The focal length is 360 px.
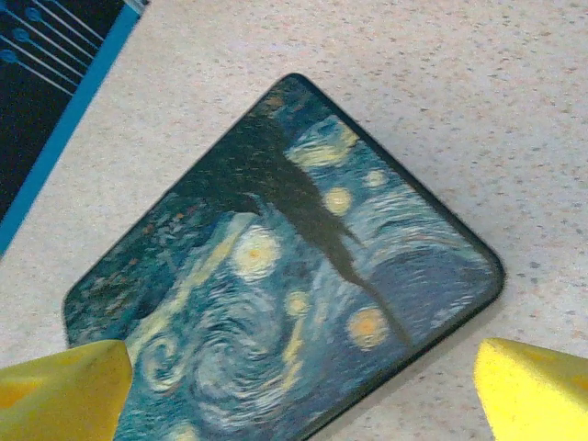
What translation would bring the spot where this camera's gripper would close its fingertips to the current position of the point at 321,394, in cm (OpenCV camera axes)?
(1.0, 3.9, 6.2)

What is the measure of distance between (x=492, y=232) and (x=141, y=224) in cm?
23.3

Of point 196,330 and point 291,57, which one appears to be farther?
point 291,57

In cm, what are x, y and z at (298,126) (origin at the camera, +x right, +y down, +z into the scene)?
(0.2, -5.7, 20.9)

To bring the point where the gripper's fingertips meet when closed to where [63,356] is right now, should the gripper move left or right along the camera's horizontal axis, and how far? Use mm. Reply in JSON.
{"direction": "left", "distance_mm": 54}

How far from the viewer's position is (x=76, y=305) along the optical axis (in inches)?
10.23

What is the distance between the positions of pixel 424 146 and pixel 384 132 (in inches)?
1.37

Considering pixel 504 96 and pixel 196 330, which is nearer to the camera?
pixel 196 330

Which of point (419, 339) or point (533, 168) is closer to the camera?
point (419, 339)

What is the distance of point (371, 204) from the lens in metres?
0.171

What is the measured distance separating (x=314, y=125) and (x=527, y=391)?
6.40 inches

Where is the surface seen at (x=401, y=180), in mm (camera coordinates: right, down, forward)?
(49, -20, 167)

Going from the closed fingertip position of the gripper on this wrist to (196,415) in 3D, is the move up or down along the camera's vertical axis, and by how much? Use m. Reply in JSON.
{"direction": "down", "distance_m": 0.063}

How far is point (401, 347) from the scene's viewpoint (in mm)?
145

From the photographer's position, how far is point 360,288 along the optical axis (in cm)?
16.1

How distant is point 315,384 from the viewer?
0.516ft

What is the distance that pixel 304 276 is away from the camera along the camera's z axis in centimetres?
17.7

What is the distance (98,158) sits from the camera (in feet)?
1.583

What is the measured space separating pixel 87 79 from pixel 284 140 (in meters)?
0.576

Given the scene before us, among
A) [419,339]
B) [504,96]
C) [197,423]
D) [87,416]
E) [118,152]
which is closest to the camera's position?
[87,416]

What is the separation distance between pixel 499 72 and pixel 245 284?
229 mm

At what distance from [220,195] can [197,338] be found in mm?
85

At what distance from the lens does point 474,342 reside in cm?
20.7

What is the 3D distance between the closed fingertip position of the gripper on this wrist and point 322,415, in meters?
0.076

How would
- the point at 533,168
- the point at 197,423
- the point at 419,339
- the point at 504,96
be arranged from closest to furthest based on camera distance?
the point at 419,339 < the point at 197,423 < the point at 533,168 < the point at 504,96

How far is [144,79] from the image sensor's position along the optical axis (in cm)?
49.2

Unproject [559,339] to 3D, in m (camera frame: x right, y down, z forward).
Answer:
(0.140, 0.061, 0.189)
